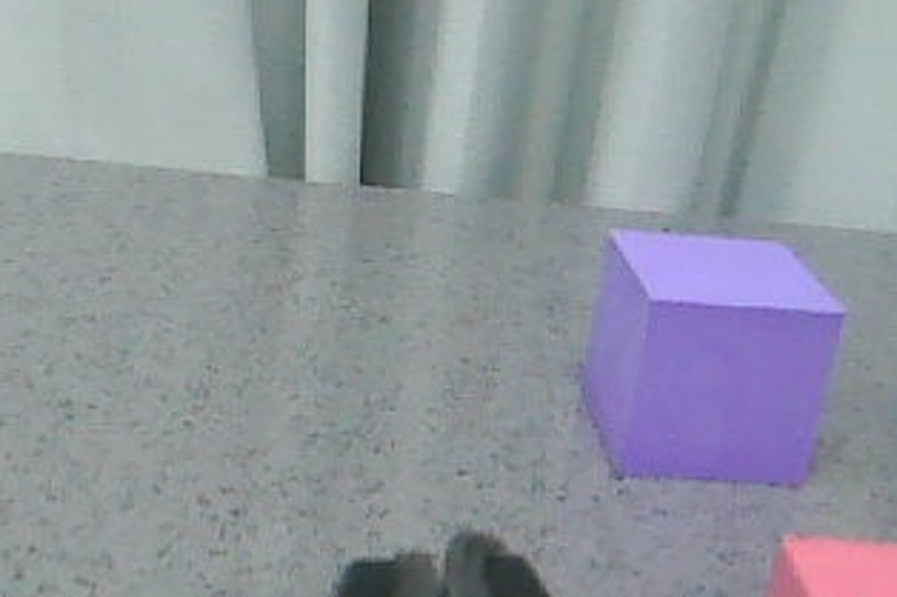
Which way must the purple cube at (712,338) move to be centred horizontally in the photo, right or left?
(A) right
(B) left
B
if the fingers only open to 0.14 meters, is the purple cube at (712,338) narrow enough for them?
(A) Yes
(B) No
A
